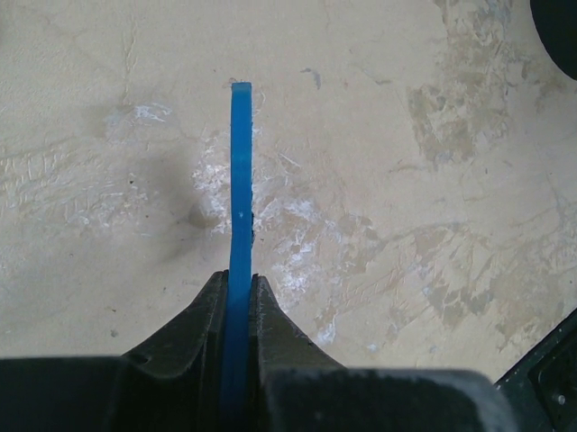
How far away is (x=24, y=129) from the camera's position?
0.222 meters

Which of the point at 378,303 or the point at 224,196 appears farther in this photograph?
the point at 378,303

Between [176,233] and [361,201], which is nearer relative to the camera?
[176,233]

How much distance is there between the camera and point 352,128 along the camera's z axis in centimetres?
33.4

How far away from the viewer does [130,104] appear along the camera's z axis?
252 millimetres

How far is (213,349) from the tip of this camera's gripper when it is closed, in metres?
0.066

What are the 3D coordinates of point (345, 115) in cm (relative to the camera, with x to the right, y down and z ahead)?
(4.8, -8.5, 33.2)

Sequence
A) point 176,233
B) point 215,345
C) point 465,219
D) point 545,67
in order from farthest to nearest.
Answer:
point 545,67
point 465,219
point 176,233
point 215,345

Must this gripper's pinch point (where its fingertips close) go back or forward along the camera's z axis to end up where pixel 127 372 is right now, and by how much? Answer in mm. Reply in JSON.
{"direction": "back", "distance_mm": 109}

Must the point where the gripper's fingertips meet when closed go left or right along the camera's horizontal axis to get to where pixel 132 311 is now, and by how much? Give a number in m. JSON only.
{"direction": "left", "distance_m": 0.082}

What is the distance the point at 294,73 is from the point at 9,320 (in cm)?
26.2

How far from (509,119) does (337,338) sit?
12.07 inches

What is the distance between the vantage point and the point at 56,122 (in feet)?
0.756

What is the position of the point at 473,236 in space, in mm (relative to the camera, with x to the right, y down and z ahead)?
(181, 20, 392)

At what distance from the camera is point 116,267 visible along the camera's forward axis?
24.1 cm

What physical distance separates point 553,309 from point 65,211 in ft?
1.601

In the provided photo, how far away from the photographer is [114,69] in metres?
0.249

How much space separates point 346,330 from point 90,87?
0.851ft

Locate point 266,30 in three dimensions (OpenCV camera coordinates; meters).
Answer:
(-0.018, -0.146, 0.303)

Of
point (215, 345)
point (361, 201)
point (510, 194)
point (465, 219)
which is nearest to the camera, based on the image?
point (215, 345)

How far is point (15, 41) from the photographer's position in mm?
223

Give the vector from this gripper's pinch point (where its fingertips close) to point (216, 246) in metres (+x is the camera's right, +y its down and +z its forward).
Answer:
(-0.033, -0.004, 0.125)

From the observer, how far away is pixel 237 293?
0.121 m

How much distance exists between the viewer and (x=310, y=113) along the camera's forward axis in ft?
1.037

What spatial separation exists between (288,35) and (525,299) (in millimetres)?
357

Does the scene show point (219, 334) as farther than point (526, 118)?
No

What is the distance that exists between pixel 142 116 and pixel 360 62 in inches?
7.66
